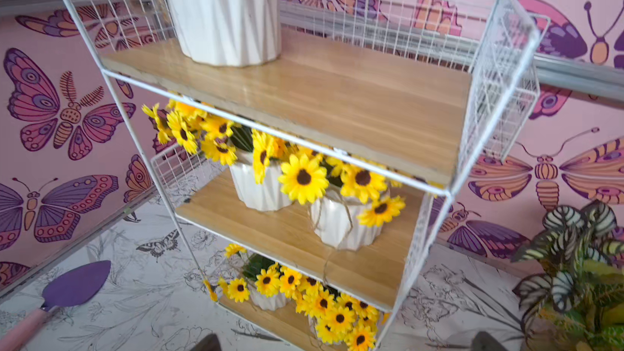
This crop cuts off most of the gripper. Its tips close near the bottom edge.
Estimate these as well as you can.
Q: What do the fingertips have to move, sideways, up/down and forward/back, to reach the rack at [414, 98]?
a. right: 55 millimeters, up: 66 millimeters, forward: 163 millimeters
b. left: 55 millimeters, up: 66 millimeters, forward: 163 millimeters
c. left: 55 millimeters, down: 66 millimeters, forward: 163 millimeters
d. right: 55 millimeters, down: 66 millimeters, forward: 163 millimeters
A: a. right: 55 millimeters, up: 66 millimeters, forward: 163 millimeters
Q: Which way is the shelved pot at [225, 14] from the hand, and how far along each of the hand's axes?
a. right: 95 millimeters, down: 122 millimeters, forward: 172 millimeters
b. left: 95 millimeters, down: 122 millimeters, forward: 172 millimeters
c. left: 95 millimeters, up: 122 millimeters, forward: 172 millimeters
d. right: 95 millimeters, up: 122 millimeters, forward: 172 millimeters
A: c. left: 95 millimeters, up: 122 millimeters, forward: 172 millimeters
